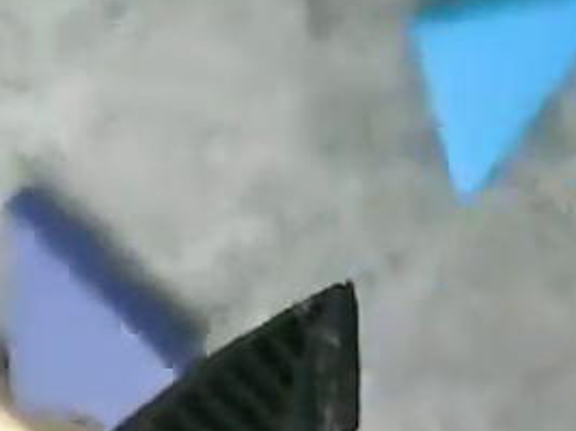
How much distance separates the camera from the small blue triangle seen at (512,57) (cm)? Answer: 14.6 cm, roughly.
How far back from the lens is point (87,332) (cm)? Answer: The camera is 19.0 cm from point (87,332).
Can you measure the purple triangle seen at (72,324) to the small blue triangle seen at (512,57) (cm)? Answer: My estimate is 9.6 cm.
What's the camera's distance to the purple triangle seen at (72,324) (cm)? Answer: It's 18.9 cm away.
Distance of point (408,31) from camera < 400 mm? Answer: Yes
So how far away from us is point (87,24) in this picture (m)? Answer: Approximately 0.162 m.
